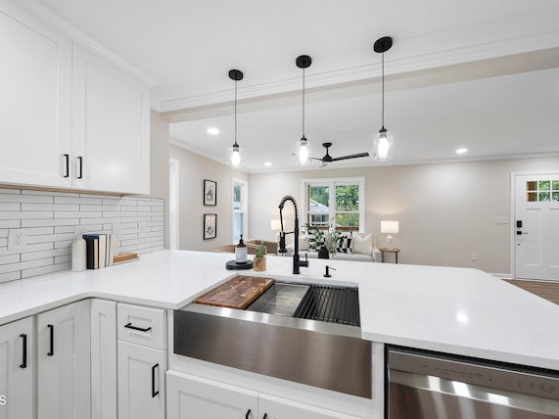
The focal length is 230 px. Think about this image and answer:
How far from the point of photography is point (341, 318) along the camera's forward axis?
3.40 ft

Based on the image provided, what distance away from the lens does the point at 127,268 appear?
1601mm

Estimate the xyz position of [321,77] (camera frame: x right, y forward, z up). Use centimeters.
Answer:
(32, 172, 100)

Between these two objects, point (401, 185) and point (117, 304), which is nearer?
point (117, 304)

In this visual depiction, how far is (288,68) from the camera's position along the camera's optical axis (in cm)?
174

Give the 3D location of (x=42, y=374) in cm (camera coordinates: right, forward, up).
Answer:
(-99, 99, -69)

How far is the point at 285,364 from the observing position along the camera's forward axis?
0.85 m

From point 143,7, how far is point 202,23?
1.00ft

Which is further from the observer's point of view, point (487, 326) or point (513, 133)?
point (513, 133)

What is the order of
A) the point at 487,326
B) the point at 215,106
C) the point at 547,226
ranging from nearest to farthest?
the point at 487,326 → the point at 215,106 → the point at 547,226

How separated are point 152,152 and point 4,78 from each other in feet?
3.65

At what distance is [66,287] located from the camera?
122 cm

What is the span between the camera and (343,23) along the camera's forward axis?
134cm

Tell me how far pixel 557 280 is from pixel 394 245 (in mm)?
2849

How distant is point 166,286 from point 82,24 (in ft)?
5.32

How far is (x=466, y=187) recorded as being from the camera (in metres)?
4.60

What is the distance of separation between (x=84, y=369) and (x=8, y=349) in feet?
1.10

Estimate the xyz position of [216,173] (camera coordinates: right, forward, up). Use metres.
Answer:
(-1.26, 4.71, 0.73)

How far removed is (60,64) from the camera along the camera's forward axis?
4.31 ft

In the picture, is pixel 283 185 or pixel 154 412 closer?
pixel 154 412

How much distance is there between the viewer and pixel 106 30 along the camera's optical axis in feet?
4.78

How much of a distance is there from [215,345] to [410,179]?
17.2ft

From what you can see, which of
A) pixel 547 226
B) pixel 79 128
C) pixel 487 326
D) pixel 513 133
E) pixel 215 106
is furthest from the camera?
pixel 547 226
